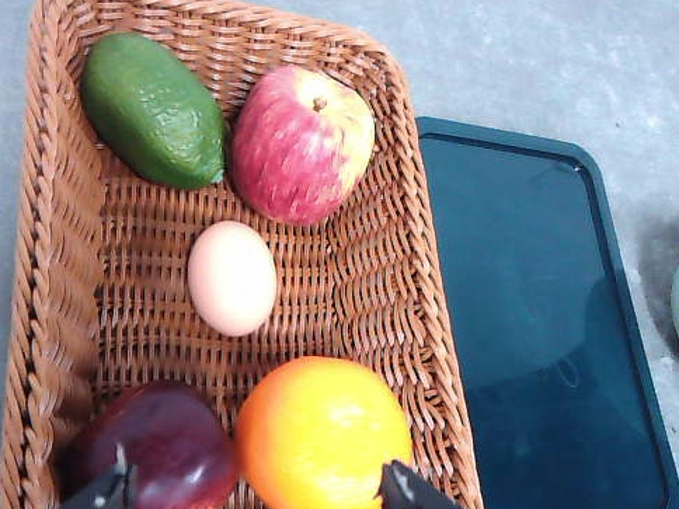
Query: After swapping the positions of the red apple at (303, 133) and the green fruit at (150, 108) in an editor, which side of the green fruit at (150, 108) is the red apple on, left or right?
Result: left
Query: To drag a selection box from the center of the red apple to the center of the orange at (321, 424) in top-origin pixel coordinates, would the y displacement be positive or negative?
Result: positive
Query: In this photo, which way should my eyes move to go from the red apple to the green fruit at (150, 108), right or left?
Result: left
